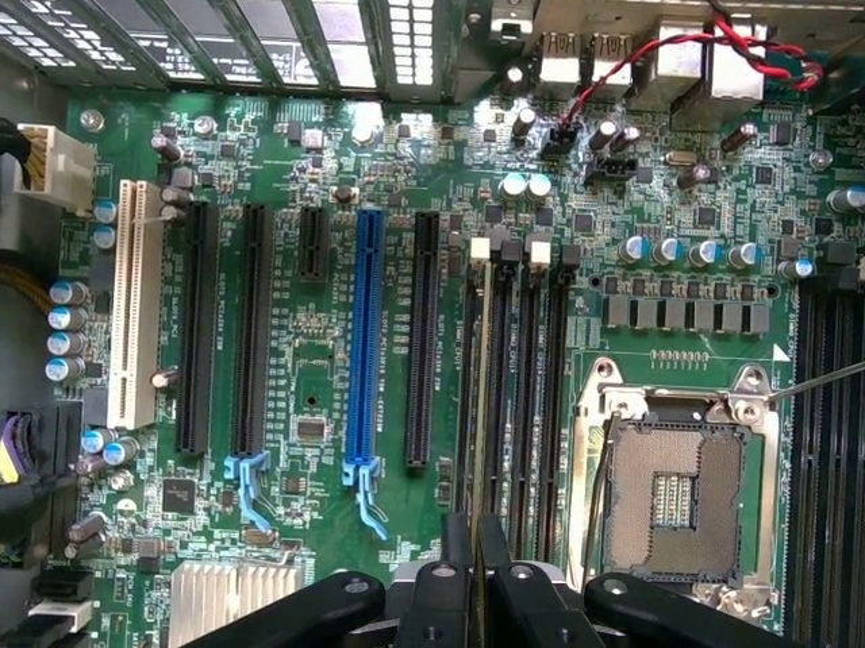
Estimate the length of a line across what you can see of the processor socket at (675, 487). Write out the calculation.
True size ≈ 5.8 cm
Opposite edges: (670, 581), (679, 423)
Apparent size = sqrt((679 - 670)^2 + (581 - 423)^2) = 158 px
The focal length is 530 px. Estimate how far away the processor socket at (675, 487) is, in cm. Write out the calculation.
Depth = focal length * true size / apparent size = 530 * 5.8 / 158 = 19.5 cm
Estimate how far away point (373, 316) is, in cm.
19.1
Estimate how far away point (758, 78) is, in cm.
16.8
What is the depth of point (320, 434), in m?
0.196
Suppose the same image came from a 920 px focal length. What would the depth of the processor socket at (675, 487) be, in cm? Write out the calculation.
Depth = focal length * true size / apparent size = 920 * 5.8 / 158 = 33.8 cm
